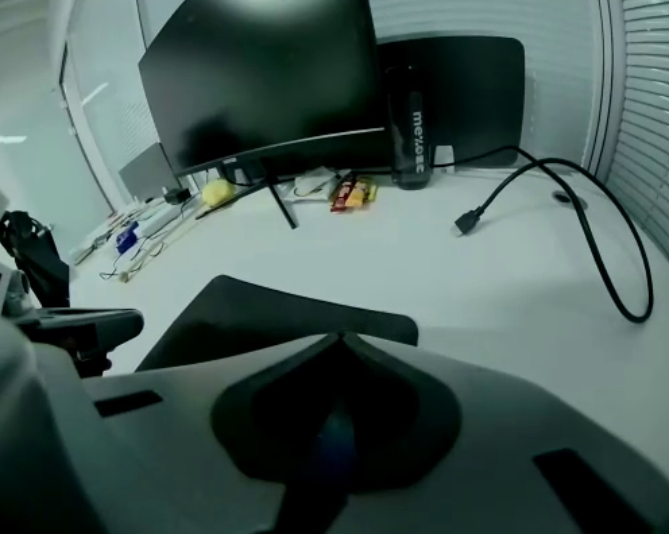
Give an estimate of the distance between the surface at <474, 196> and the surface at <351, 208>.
20 centimetres

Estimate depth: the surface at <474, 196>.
27 centimetres

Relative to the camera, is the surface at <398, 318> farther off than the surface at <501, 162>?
no

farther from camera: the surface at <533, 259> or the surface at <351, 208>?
the surface at <351, 208>

